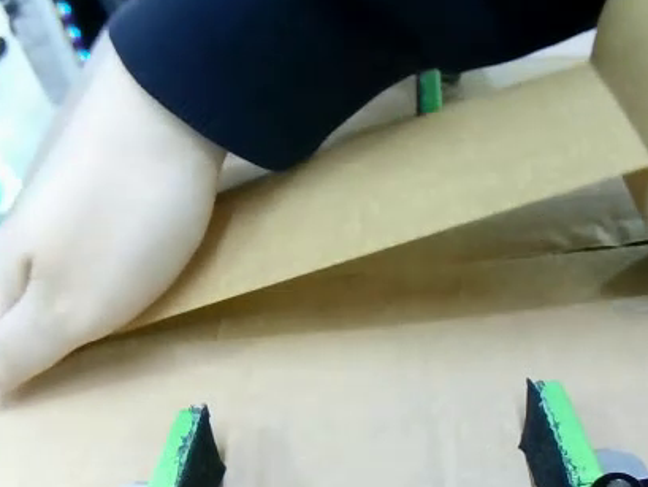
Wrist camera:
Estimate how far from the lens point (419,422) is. 25.3 cm.
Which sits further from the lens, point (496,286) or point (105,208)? Point (496,286).
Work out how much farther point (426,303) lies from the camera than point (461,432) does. 4.9 cm.
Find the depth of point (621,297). 27.9 cm.
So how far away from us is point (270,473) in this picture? 24.6 cm.
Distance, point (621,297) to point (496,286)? 7.0 cm.
